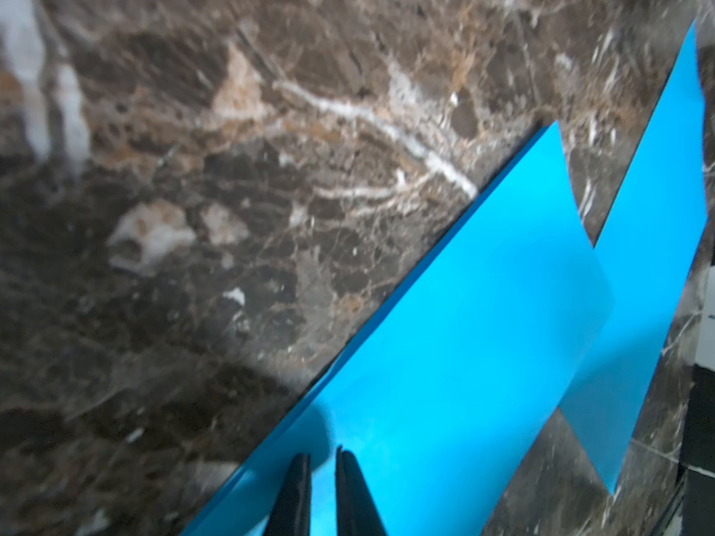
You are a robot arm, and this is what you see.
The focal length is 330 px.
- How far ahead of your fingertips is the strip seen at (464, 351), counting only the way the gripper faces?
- 0.042 m.
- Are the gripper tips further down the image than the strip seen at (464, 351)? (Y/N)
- Y.
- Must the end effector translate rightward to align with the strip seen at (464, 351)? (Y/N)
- Y.
